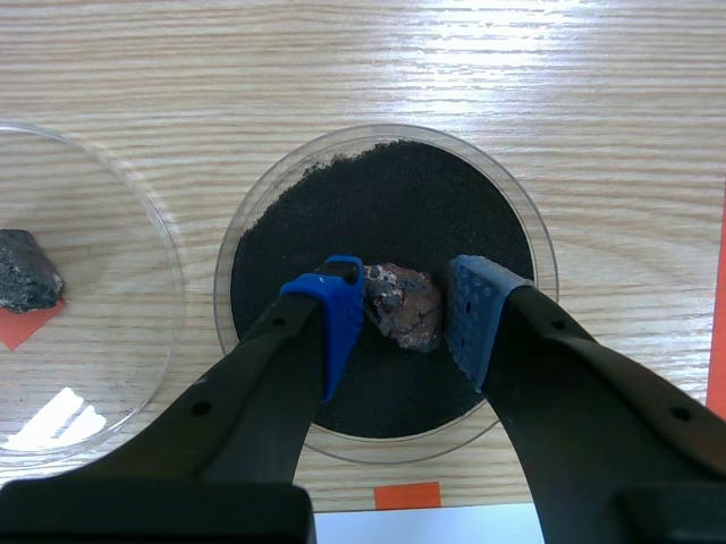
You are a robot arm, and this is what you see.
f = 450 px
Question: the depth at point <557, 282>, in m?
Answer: 0.132 m.

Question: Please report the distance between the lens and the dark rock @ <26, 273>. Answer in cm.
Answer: 10.8 cm.

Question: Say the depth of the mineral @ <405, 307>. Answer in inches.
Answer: 5.5 in.

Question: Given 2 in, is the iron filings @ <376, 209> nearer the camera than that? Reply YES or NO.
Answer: NO.

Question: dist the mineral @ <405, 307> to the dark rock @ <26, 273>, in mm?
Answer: 101 mm.

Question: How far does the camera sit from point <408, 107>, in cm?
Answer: 12.4 cm.

